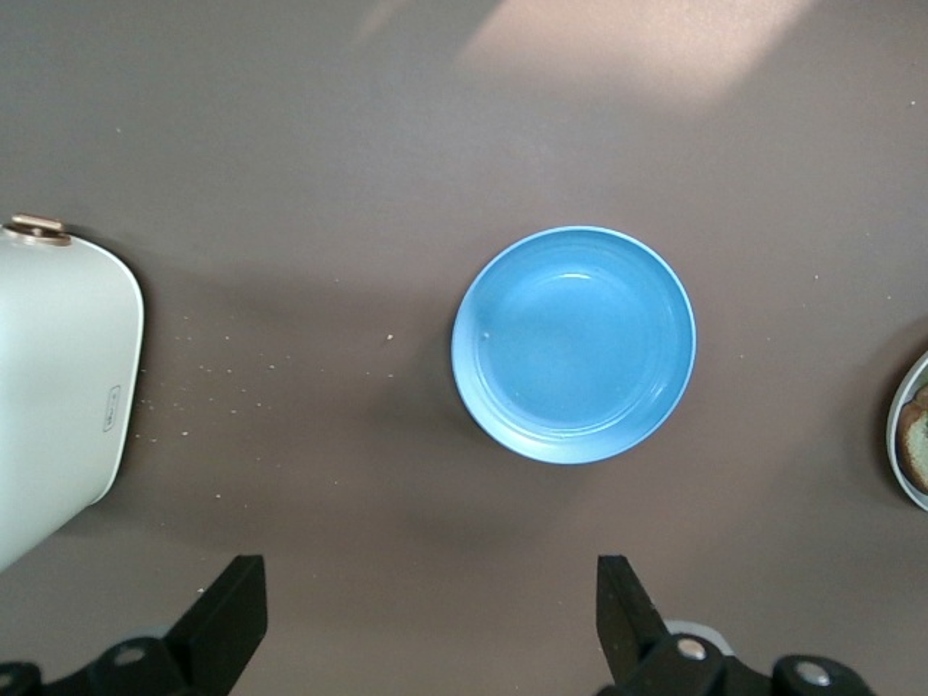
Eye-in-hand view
TCP to the blue plate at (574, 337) along tool axis: 12.3 in
TCP to the white toaster along tool axis: 8.0 in
finger alignment to the white toaster: 9.8 in left, 3.2 in up
lateral correction for the blue plate: 3.9 in right
